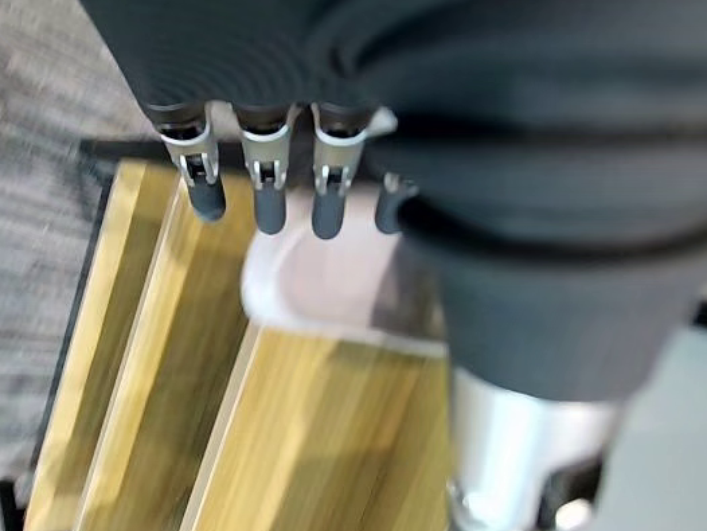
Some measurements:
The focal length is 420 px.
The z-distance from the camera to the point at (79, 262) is 593 mm.
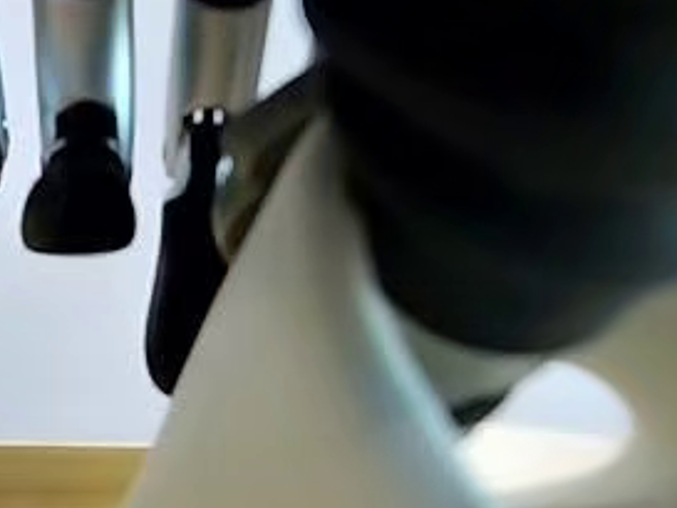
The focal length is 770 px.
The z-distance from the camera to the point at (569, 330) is 72 mm.
